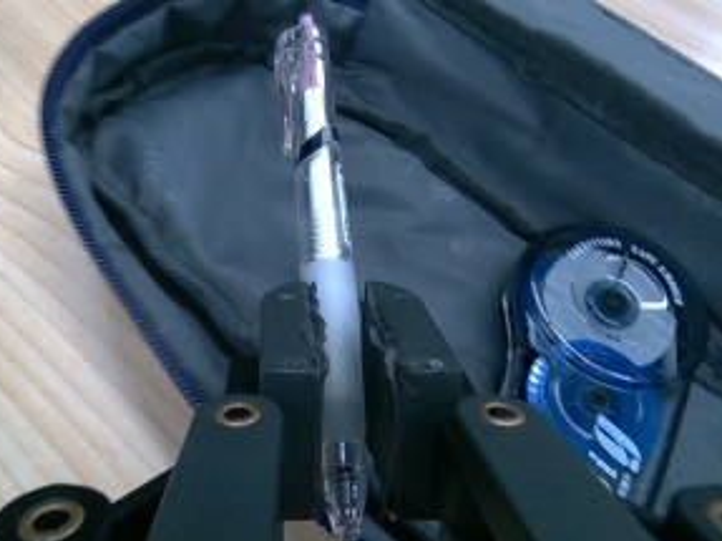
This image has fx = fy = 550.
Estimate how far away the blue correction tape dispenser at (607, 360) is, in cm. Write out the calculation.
Physical size ≈ 4.4 cm
Opposite edges: (507, 325), (687, 388)
Size in pixels = √((687 − 507)² + (388 − 325)²) = 191 px
Depth = focal length × physical size / size in pixels = 550 × 4.4 / 191 = 12.7 cm
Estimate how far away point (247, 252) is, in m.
0.152
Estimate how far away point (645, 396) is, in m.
0.128
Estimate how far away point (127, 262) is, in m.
0.134
